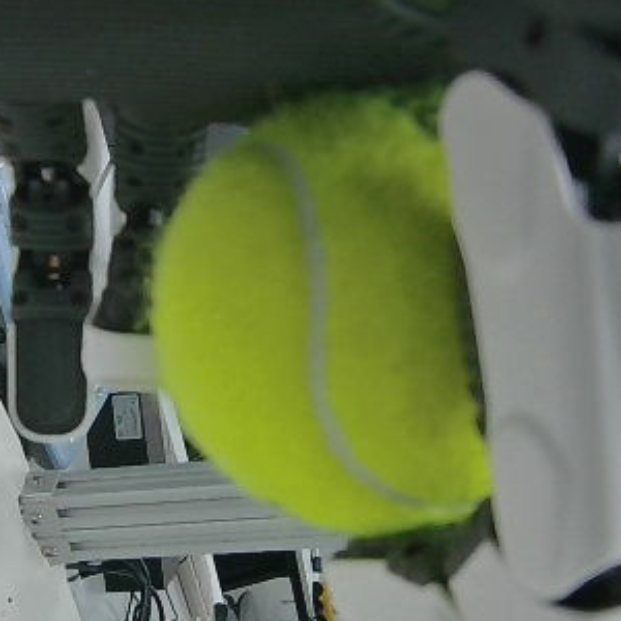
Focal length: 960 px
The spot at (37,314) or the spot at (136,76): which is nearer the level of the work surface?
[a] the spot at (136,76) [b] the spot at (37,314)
b
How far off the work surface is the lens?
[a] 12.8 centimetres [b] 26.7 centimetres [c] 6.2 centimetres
b
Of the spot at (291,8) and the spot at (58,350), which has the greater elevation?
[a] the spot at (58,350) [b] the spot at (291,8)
b
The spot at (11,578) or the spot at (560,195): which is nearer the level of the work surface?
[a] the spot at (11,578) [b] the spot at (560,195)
a
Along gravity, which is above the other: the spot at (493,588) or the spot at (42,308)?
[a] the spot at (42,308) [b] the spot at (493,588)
b
